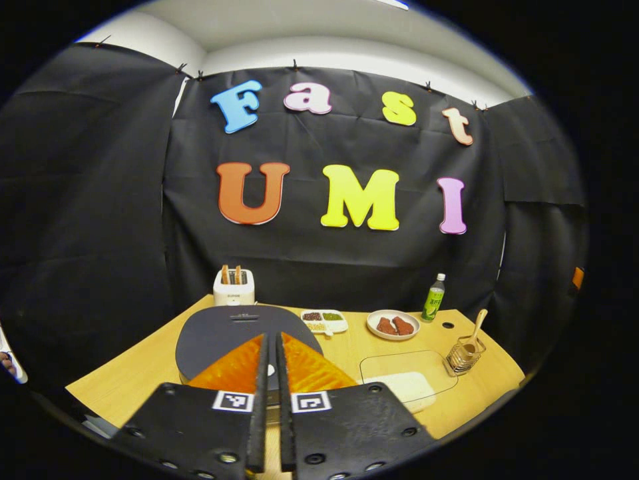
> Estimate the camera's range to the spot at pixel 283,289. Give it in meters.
0.855 meters
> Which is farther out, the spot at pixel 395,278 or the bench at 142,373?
The spot at pixel 395,278
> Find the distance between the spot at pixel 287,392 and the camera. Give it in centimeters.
6.5 centimeters
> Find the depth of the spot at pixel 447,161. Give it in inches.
32.2 inches
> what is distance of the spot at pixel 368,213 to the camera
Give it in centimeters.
86.6 centimeters
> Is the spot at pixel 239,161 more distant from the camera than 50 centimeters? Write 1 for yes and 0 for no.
1
